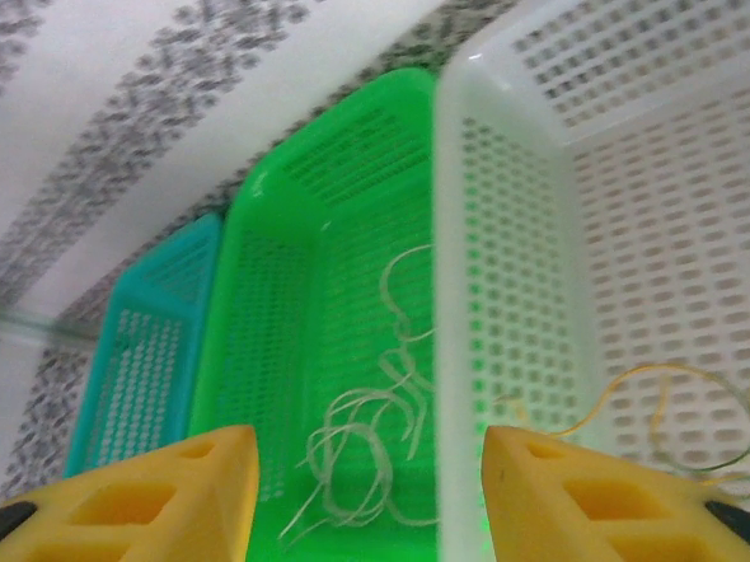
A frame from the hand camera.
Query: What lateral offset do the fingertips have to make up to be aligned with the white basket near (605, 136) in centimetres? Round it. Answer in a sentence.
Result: With respect to the gripper tips, the lateral displacement of the white basket near (605, 136) is 16 centimeters to the right.
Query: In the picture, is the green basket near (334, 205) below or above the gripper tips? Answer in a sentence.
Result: The green basket near (334, 205) appears above the gripper tips in the picture.
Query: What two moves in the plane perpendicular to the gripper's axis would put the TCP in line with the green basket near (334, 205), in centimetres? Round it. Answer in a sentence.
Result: The in-plane displacement from the gripper axis to the green basket near (334, 205) amounts to 3 centimeters to the left and 10 centimeters down.
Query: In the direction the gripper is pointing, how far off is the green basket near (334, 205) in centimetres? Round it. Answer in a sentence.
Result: The gripper's remaining advance to be level with the green basket near (334, 205) is 42 centimeters.
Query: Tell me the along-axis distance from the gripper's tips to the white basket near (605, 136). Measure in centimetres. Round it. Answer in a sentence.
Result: Along the gripper's pointing direction, the white basket near (605, 136) lies ahead of the fingertips by 28 centimeters.
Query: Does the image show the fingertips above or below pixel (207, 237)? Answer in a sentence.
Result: The fingertips appear below pixel (207, 237) in the image.
